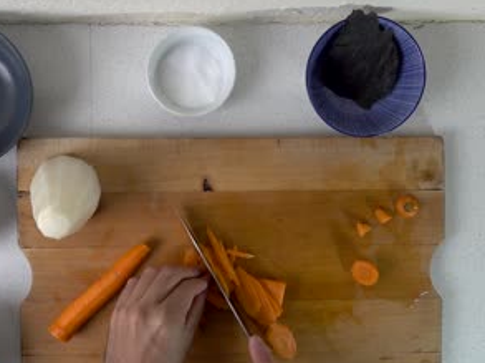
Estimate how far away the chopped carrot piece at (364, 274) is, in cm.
86.3
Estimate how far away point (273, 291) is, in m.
0.851
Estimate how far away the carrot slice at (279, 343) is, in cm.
85.3
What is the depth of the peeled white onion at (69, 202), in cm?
80.1
